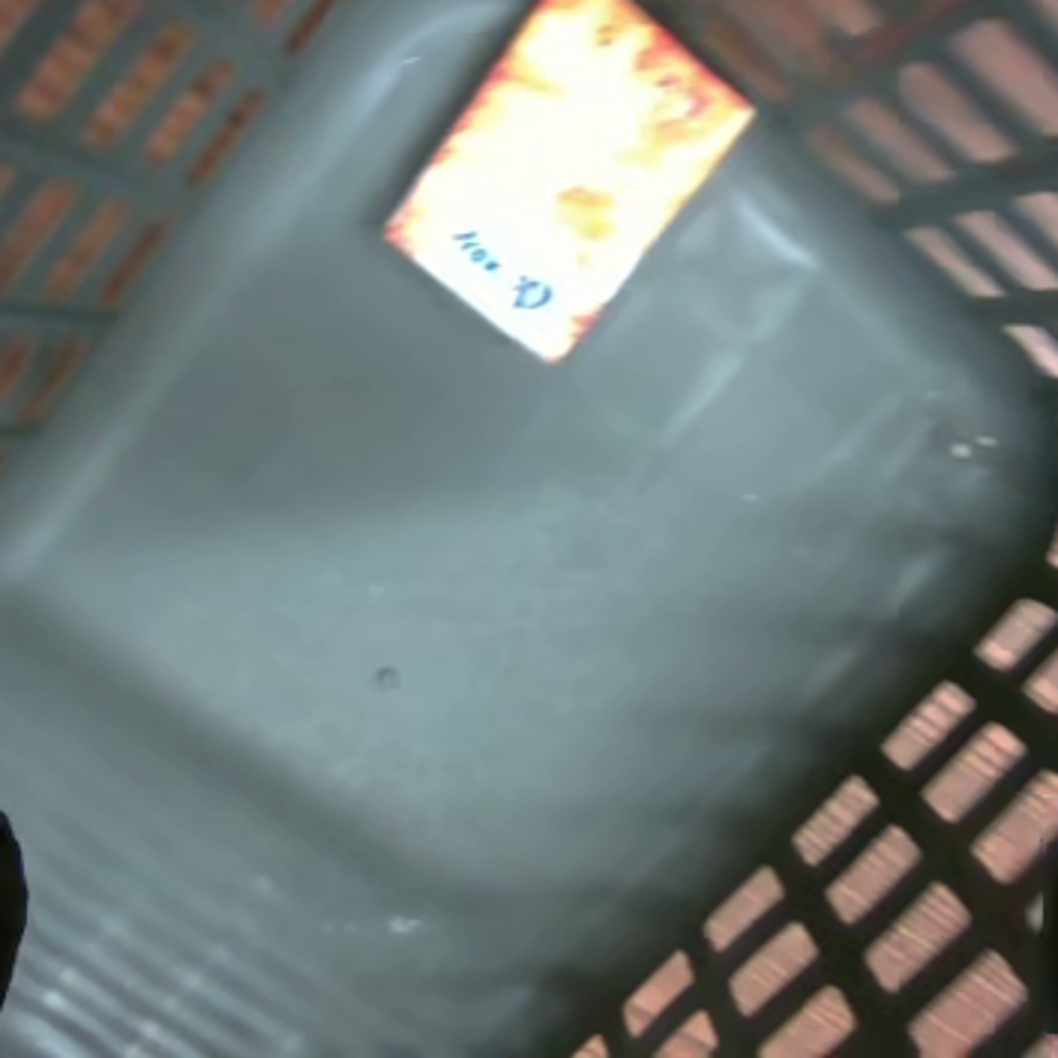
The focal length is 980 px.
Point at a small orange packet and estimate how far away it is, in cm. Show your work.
Pixel: (573, 166)
Edge pixels: (458, 296), (666, 32)
Apparent span = √((666 - 458)² + (296 - 32)²) = 336 px
Actual span ≈ 7.7 cm
Distance = focal length · actual span / apparent span = 980 · 7.7 / 336 = 22.5 cm
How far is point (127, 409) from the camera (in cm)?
26.3
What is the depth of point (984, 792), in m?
0.233
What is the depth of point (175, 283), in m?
0.250
